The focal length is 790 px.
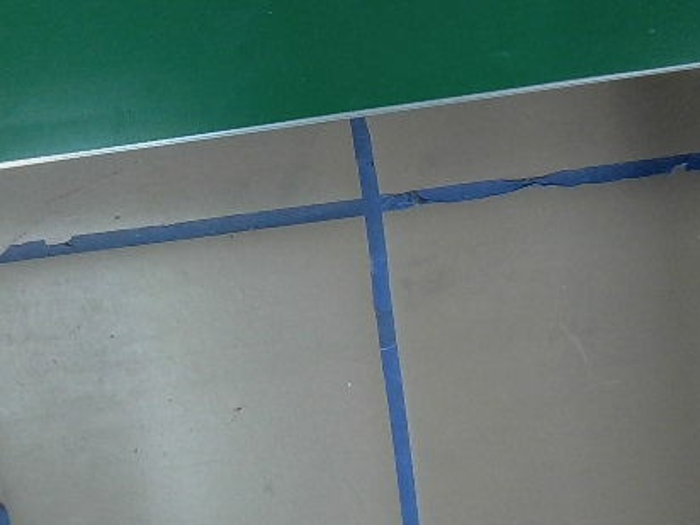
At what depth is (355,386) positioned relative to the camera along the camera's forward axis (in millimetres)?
468

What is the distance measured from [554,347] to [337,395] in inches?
5.17

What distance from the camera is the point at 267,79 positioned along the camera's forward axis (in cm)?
37.4

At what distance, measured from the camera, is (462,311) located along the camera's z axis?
46.2cm

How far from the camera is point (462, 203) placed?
0.455m

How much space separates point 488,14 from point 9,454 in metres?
0.368

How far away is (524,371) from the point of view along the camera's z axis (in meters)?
0.466

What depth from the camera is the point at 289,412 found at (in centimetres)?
47.0

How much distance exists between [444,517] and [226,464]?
13.5 centimetres

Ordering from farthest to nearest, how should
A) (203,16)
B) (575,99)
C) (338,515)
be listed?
(338,515), (575,99), (203,16)

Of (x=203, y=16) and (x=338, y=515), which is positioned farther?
(x=338, y=515)

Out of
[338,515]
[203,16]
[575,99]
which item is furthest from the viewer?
[338,515]

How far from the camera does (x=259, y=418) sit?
1.542 ft

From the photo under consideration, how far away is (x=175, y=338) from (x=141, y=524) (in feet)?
0.383

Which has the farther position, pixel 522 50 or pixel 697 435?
pixel 697 435

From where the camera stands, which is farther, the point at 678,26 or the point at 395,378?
the point at 395,378

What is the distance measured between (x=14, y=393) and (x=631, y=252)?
0.371 meters

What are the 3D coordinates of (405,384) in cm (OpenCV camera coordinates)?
(3.3, 7.3, 46.7)

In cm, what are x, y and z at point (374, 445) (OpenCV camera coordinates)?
(1.5, 11.0, 47.2)

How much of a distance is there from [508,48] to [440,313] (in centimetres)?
16.0

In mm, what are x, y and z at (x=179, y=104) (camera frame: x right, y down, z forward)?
(-81, -75, 375)

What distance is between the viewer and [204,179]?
454mm

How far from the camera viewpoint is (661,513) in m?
0.476
